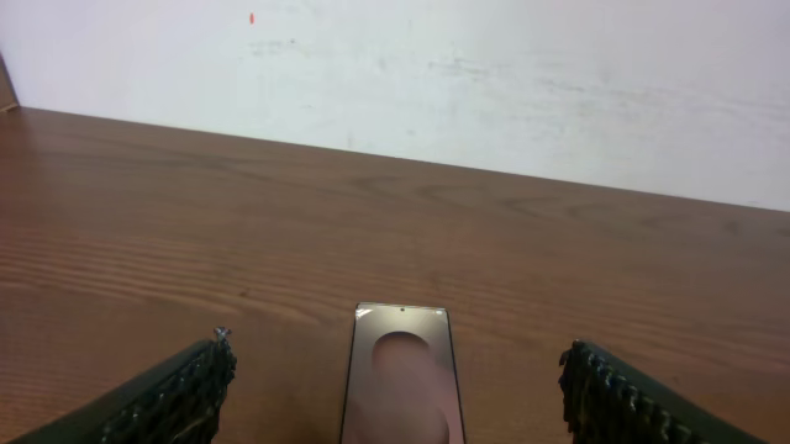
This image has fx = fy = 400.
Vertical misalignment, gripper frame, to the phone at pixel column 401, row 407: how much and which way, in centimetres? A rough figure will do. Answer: 15 cm down.
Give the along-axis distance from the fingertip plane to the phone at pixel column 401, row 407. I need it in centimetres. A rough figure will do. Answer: About 11 cm.
